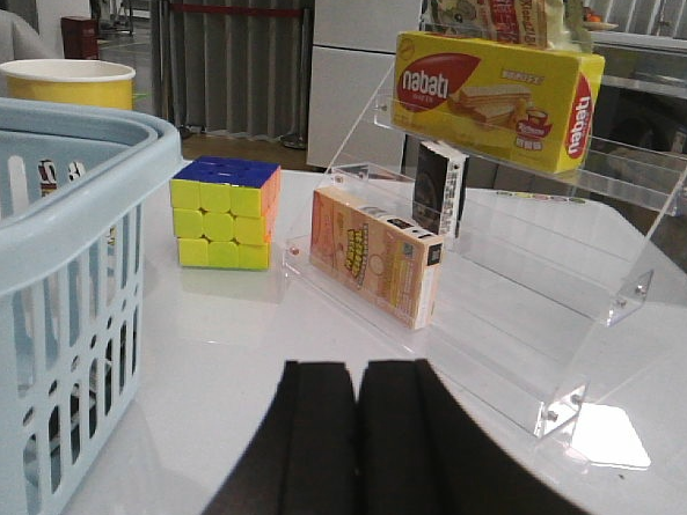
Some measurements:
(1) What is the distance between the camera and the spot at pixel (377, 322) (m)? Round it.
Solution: 0.51 meters
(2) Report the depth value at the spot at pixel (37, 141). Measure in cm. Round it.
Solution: 35 centimeters
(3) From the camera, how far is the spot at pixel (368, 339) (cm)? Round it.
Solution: 48 centimeters
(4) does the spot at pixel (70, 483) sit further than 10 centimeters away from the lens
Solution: Yes
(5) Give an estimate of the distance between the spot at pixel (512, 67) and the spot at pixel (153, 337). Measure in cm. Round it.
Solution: 36 centimeters
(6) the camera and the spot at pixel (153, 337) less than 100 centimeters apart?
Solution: Yes
